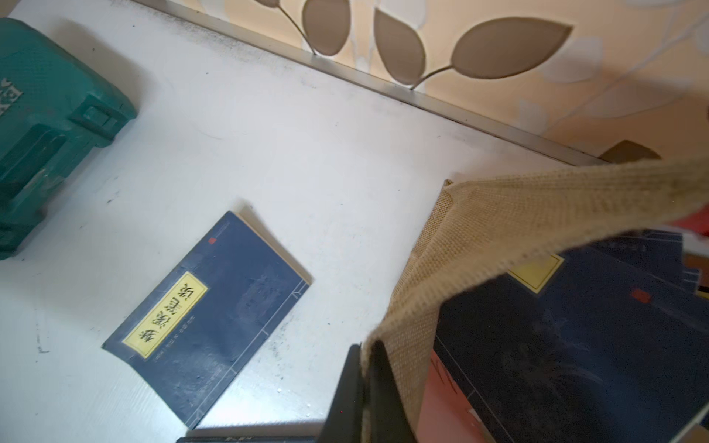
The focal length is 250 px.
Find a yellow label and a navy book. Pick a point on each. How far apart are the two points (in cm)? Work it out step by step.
Yellow label: pixel (185, 292), depth: about 29.0 cm
Navy book: pixel (195, 331), depth: about 28.4 cm
Gap in the image plane: about 4.2 cm
Depth gap = 29.0 - 28.4 = 0.6 cm
Distance = sqrt(gap in the image plane^2 + depth gap^2) = sqrt(4.2^2 + 0.6^2) = 4.2 cm
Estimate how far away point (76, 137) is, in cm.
31.7
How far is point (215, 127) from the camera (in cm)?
35.7
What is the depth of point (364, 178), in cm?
33.5
